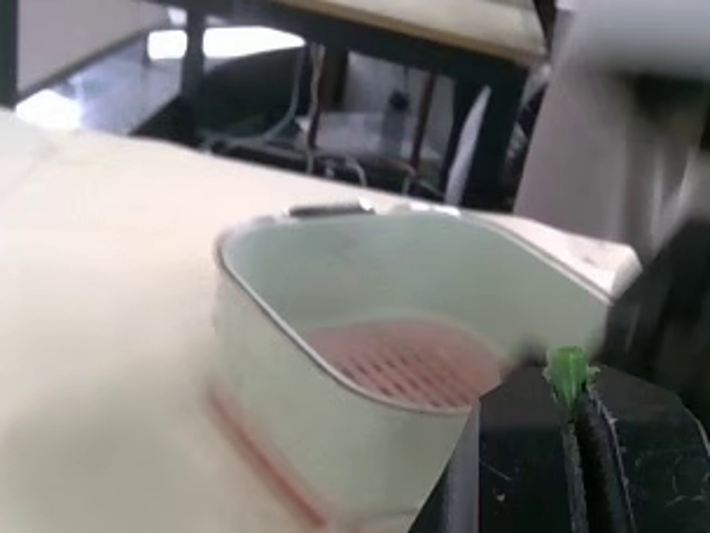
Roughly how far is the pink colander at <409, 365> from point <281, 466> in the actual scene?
About 9.6 centimeters

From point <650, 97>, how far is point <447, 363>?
About 30.7 centimeters

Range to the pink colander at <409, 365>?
About 42.0 centimeters

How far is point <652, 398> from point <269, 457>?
About 28.9 centimeters

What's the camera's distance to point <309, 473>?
About 32.6 centimeters

